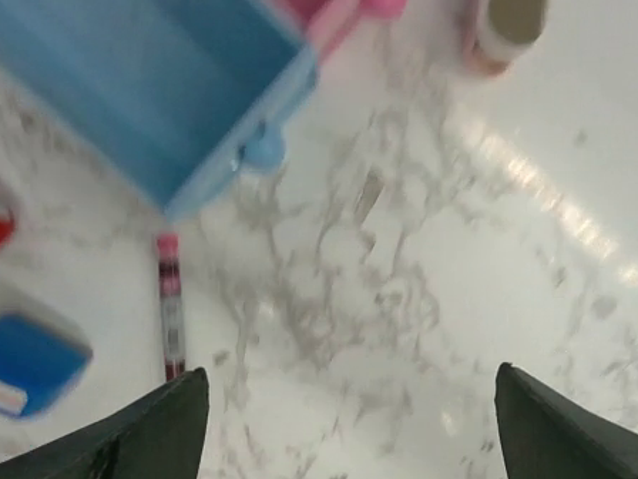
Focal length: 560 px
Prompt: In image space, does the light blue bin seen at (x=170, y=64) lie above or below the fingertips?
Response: above

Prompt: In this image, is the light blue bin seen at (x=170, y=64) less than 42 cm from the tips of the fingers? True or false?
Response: true

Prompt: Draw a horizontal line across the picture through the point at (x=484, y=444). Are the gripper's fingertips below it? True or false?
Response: false

